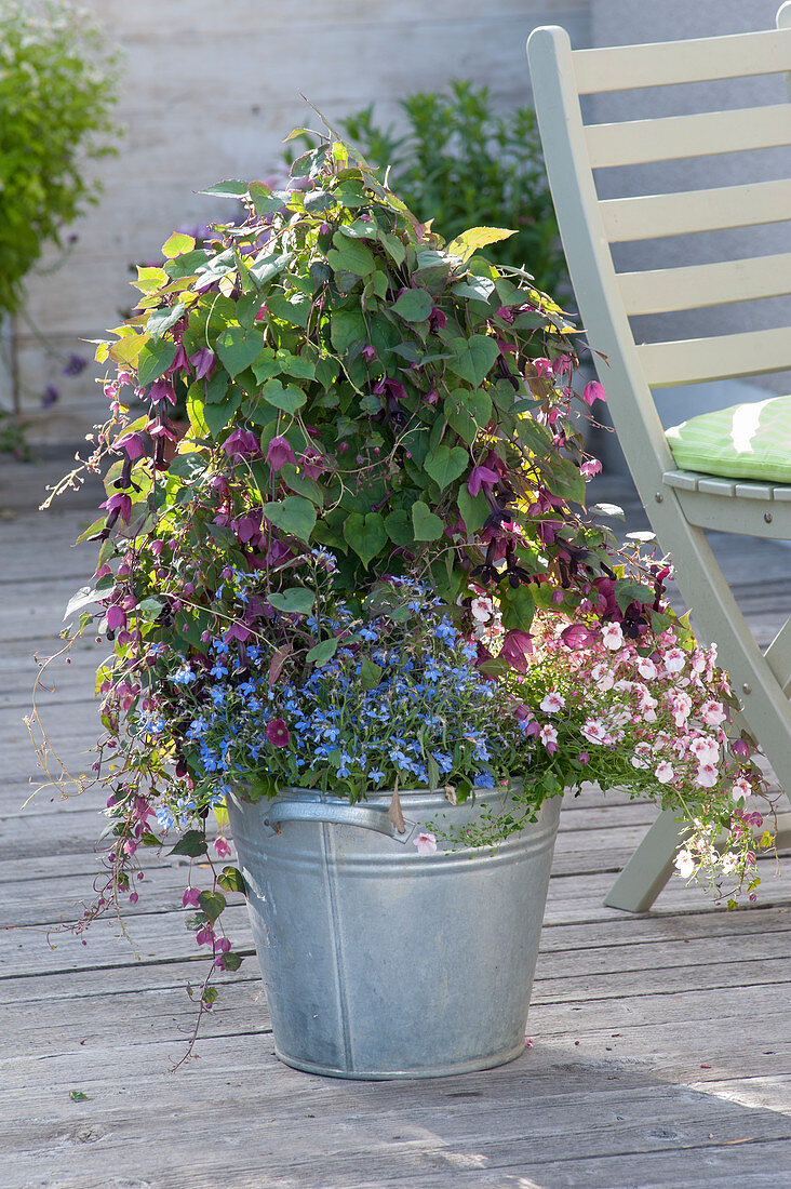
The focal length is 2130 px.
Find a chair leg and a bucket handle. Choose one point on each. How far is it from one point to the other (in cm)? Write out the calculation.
Chair leg: pixel (647, 867), depth: about 267.2 cm
Bucket handle: pixel (338, 817), depth: about 217.6 cm
Gap in the image plane: about 39.1 cm
Depth gap = 267.2 - 217.6 = 49.6 cm
Straight-line distance = sqrt(gap in the image plane^2 + depth gap^2) = sqrt(39.1^2 + 49.6^2) = 63.2 cm
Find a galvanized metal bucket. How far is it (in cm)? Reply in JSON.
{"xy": [392, 932], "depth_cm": 221.7}
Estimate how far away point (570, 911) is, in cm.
274.7
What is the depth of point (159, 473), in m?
2.308
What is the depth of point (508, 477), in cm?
225.4
